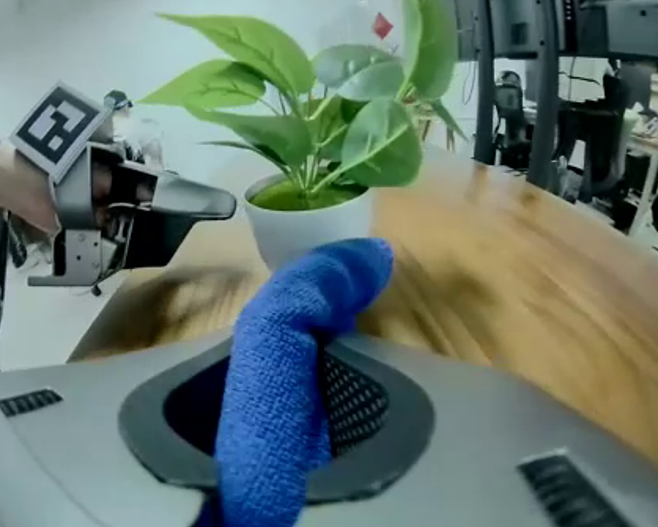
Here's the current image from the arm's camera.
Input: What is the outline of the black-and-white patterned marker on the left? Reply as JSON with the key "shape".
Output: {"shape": "square"}
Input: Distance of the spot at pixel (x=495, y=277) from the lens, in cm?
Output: In camera coordinates, the spot at pixel (x=495, y=277) has a depth of 19.7 cm.
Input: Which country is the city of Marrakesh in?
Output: Marrakesh is in Morocco.
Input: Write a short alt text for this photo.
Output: A gripper holds a blue cloth near a potted green plant on a wooden table.
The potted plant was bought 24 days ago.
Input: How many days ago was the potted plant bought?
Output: The potted plant was bought 24 days ago.
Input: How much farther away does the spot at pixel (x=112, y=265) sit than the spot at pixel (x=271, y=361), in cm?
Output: With the spot at pixel (x=271, y=361) set to zero depth, the spot at pixel (x=112, y=265) sits at 6.9 cm.
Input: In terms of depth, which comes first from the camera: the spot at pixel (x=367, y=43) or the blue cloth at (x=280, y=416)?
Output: Measured from the camera, the closer of the spot at pixel (x=367, y=43) and the blue cloth at (x=280, y=416) is the blue cloth at (x=280, y=416).
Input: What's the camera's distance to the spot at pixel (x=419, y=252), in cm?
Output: In camera coordinates, the spot at pixel (x=419, y=252) has a depth of 23.6 cm.
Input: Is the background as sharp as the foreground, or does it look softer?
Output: It looks softer
